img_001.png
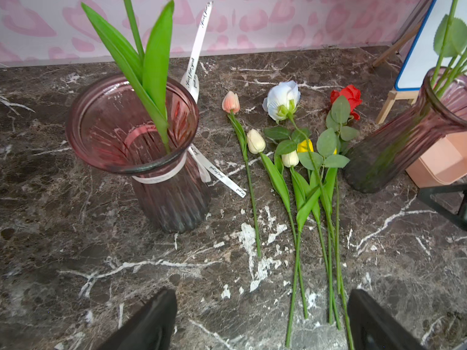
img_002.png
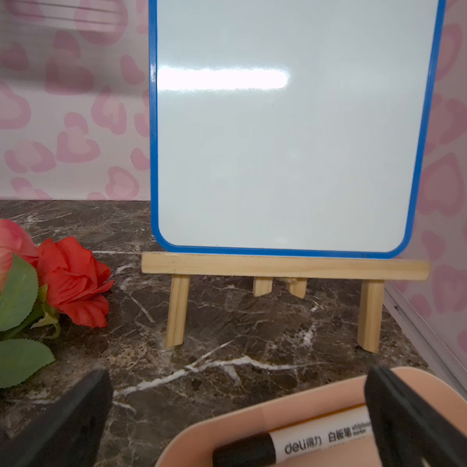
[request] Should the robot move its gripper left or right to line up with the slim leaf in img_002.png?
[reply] left
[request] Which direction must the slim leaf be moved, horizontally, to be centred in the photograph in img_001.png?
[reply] right
